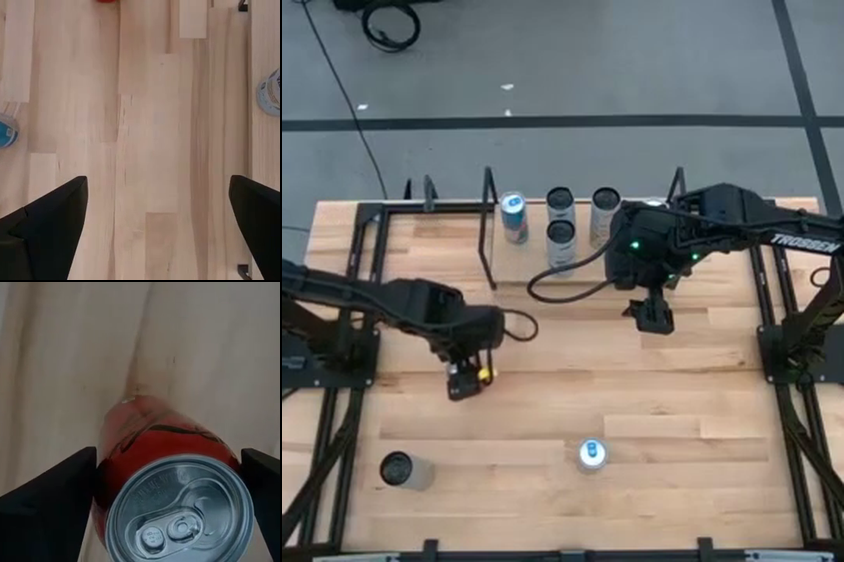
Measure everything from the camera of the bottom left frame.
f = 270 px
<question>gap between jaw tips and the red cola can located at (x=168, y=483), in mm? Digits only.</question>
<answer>25</answer>
